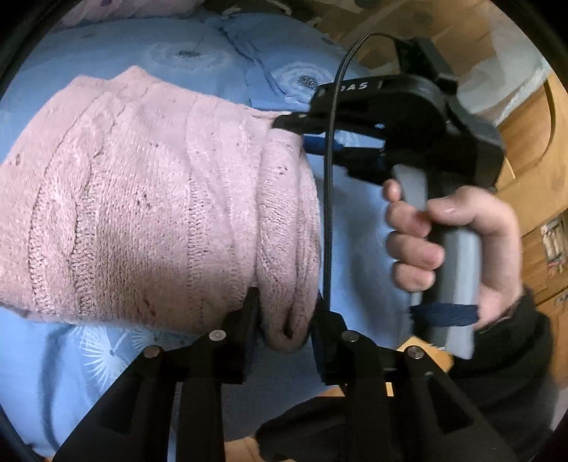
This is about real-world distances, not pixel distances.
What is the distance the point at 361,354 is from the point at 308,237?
2.72 inches

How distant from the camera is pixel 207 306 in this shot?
0.102m

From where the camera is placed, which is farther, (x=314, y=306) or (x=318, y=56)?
(x=318, y=56)

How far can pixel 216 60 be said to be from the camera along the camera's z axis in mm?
262

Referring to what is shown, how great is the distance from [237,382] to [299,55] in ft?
1.630

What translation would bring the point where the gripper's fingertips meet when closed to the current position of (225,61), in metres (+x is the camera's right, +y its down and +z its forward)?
(-0.094, -0.334, 0.139)

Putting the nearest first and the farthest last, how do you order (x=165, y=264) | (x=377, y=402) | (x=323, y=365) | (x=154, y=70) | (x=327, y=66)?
(x=377, y=402) → (x=323, y=365) → (x=165, y=264) → (x=154, y=70) → (x=327, y=66)

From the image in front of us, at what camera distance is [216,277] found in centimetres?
10.5

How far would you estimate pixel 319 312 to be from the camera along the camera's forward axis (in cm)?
9.9

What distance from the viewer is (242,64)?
28.5 cm

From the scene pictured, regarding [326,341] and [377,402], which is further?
[326,341]

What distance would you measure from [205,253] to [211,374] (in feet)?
0.198

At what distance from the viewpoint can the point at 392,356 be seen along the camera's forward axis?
0.068m

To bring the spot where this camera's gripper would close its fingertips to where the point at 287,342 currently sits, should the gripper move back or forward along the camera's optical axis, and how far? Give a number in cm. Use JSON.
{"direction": "back", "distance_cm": 2.9}

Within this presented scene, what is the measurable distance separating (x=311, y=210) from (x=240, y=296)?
6.3cm

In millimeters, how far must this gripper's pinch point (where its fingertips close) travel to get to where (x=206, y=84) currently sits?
264

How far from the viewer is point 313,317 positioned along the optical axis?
0.098m

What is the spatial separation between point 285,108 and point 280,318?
271mm

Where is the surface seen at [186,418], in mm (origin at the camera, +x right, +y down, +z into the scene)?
(-25, 46, 39)

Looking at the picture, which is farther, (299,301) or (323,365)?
(299,301)

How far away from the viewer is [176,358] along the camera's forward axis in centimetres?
6.7

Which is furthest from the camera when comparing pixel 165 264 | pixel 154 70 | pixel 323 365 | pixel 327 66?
pixel 327 66

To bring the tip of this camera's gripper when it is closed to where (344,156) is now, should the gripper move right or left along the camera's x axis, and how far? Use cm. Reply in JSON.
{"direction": "right", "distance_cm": 5.3}

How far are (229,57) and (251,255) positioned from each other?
384mm

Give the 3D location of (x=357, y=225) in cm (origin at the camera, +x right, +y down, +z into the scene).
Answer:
(7.8, -1.6, 21.9)

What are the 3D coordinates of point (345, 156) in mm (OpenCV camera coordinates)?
(53, -71, 171)

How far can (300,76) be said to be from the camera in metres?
0.301
